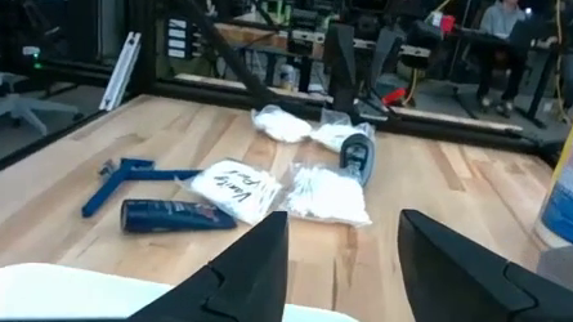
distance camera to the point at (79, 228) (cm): 38.5
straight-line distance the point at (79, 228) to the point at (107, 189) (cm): 6.1
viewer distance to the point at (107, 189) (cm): 43.7
